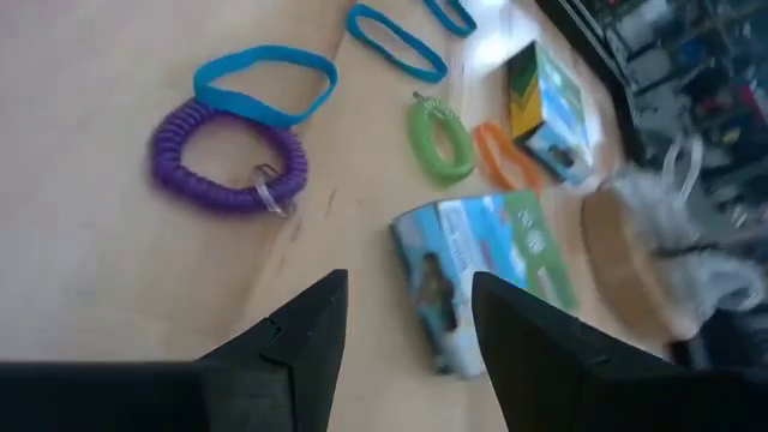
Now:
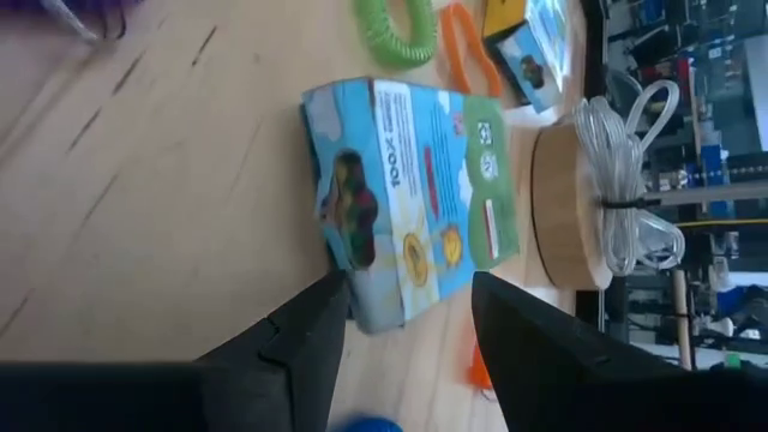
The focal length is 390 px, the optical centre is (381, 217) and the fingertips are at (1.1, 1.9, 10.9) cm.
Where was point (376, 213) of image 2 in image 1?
[453, 291]
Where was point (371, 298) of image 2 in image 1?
[460, 352]
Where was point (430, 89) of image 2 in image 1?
[476, 198]
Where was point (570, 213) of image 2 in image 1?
[627, 267]
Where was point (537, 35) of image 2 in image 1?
[556, 129]
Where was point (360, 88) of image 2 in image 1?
[429, 209]
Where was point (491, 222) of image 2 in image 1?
[546, 286]
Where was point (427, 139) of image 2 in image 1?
[481, 233]
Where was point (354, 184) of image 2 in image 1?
[436, 273]
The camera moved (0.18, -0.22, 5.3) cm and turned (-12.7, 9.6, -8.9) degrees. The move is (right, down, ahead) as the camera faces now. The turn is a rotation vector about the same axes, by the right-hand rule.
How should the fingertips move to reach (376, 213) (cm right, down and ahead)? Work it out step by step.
In image 1: (453, 291)
Lens distortion: small
Corrected for the turn = (453, 291) rotated by (12.7, -9.6, 8.9) degrees = (381, 208)
Parallax in x = 381 − 376 = 5 px, too small to triangulate
Estimated depth ≈ 10.7 cm
Right of the camera = (x − centre x) × depth ÷ focal length = (376 − 381) × 10.7 ÷ 390 = -0.1 cm
Down from the camera = (y − centre y) × depth ÷ focal length = (213 − 217) × 10.7 ÷ 390 = -0.1 cm
Offset = (right, down, depth) − fingertips = (-0.1, -0.1, 10.7) − (1.1, 1.9, 10.9) = (-1.2, -2.0, -0.2) cm
Between the fingers? no
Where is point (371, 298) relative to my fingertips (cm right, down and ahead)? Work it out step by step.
In image 1: (460, 352)
Lens distortion: small
Corrected for the turn = (460, 352) rotated by (12.7, -9.6, 8.9) degrees = (378, 264)
Parallax in y = 264 − 298 = -34 px
Pixels from centre = 264 − 217 = 47 px
Depth = (focal length × move down − pixels from centre × move ahead) ÷ parallax = (390 × (-0.22) − 47 × 5.3) ÷ (-34) = (-85.8 − 249.1) ÷ (-34) = -334.9 ÷ (-34) = 9.8 cm
Right of the camera = (x − centre x) × depth ÷ focal length = (371 − 381) × 9.8 ÷ 390 = -0.3 cm
Down from the camera = (y − centre y) × depth ÷ focal length = (298 − 217) × 9.8 ÷ 390 = 2.0 cm
Offset = (right, down, depth) − fingertips = (-0.3, 2.0, 9.8) − (1.1, 1.9, 10.9) = (-1.4, 0.1, -1.1) cm
Between the fingers? yes
